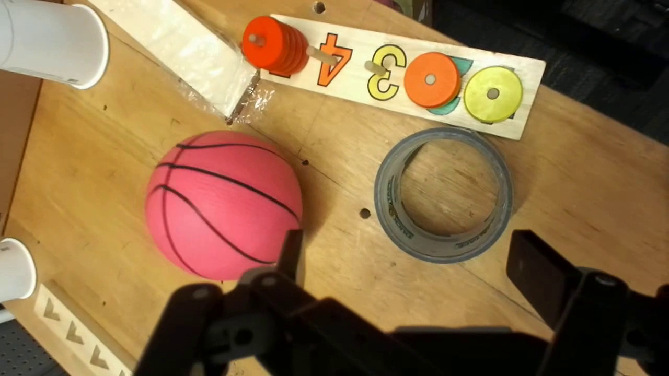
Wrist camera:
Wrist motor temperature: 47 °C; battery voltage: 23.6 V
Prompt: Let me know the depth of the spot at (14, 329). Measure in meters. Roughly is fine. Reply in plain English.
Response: The spot at (14, 329) is at a depth of 1.03 m.

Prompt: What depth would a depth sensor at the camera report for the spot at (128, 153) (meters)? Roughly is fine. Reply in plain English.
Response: The spot at (128, 153) has a depth from the camera of 0.43 m.

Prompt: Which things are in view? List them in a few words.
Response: Ball, tape roll, number board with rings, white cups, gripper

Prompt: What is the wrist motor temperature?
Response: The wrist motor temperature is 47 °C.

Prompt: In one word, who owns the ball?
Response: Unknown

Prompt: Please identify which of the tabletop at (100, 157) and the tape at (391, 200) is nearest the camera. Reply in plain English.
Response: Of the tabletop at (100, 157) and the tape at (391, 200), nearest the camera position is the tape.

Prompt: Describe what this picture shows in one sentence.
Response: A robot gripper is above a wooden table holding a pink ball, a roll of grey tape, a wooden number board with coloured rings and some white cups.

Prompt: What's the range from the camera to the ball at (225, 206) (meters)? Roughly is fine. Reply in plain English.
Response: The ball at (225, 206) sits 0.26 m from the camera.

